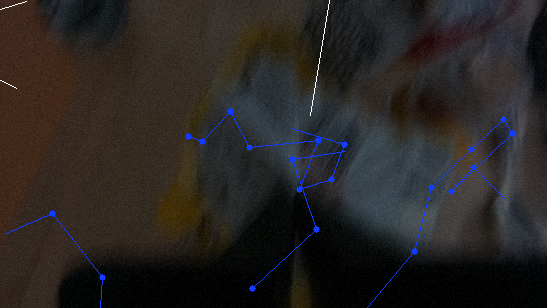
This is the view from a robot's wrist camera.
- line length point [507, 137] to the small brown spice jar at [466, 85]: 86 mm
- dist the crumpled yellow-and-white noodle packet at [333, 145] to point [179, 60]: 91 mm
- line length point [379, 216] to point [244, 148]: 62 mm
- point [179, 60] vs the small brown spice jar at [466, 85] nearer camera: the small brown spice jar at [466, 85]
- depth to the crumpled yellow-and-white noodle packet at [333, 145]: 117 mm
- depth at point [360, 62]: 119 mm
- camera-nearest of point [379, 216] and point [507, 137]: point [379, 216]
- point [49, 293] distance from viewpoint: 115 mm
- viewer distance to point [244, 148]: 108 mm
